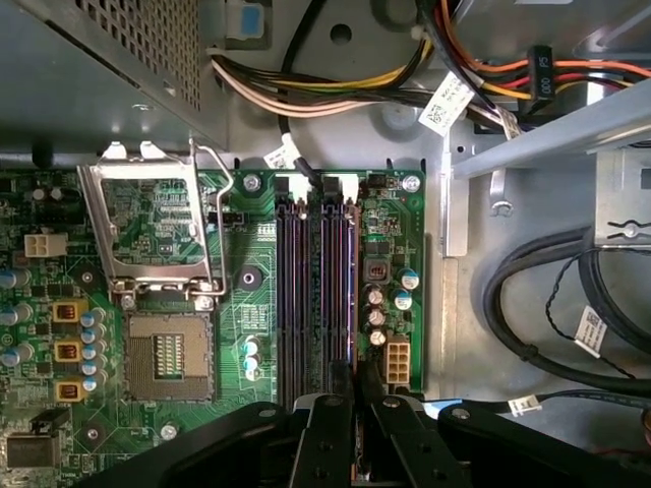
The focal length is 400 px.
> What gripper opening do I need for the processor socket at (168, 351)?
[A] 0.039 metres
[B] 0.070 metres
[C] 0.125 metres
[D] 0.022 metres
A
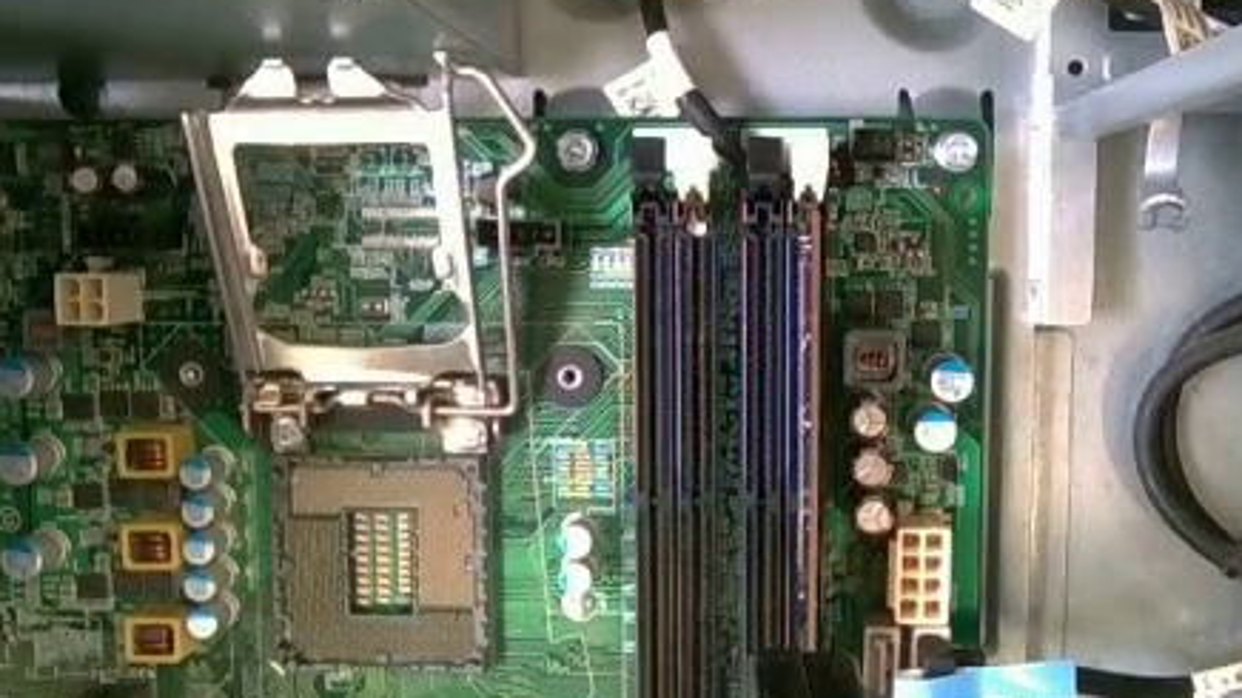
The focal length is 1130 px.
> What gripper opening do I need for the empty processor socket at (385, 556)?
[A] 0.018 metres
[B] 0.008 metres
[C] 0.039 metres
C
